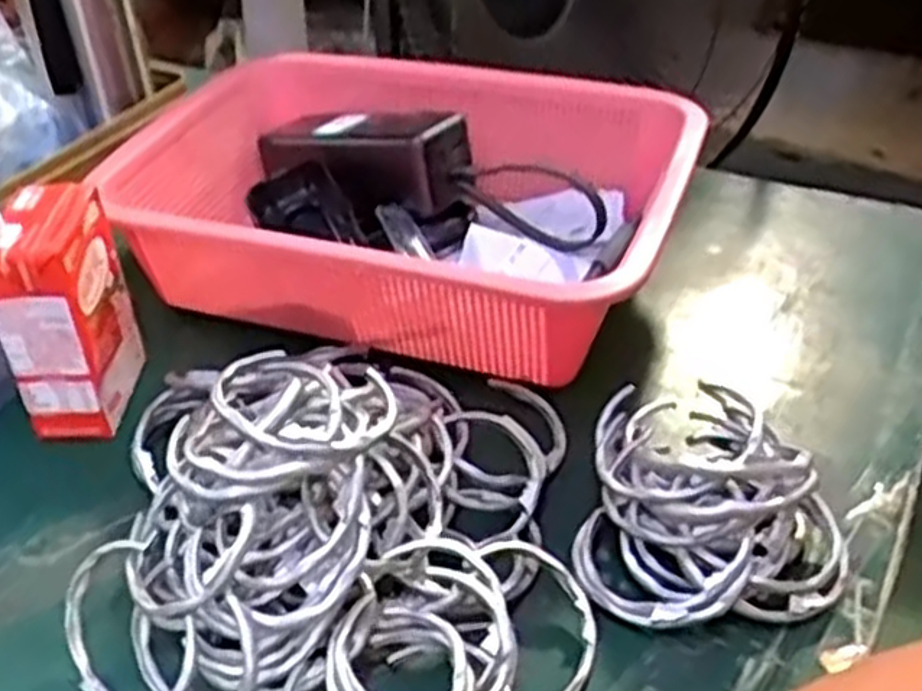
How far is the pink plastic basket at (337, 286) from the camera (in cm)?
57.5
